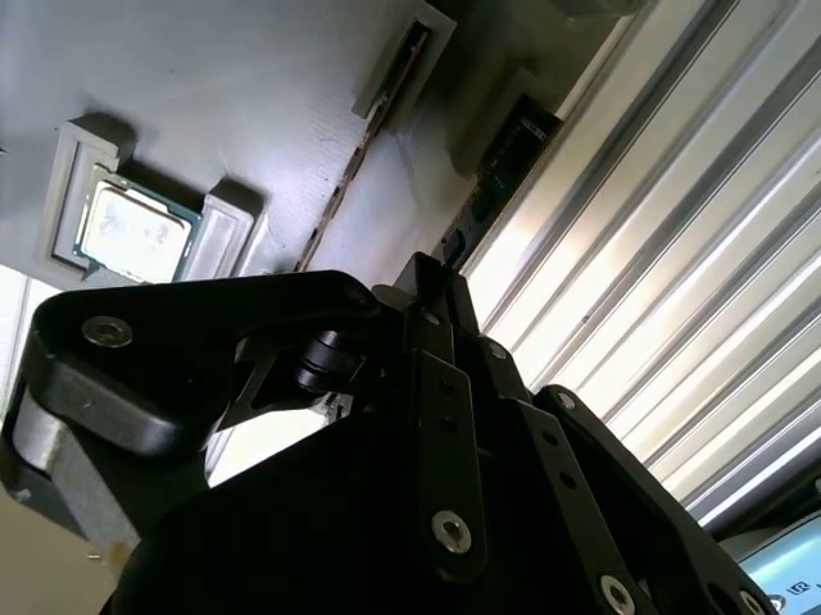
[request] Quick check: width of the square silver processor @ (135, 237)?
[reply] 3.6 centimeters
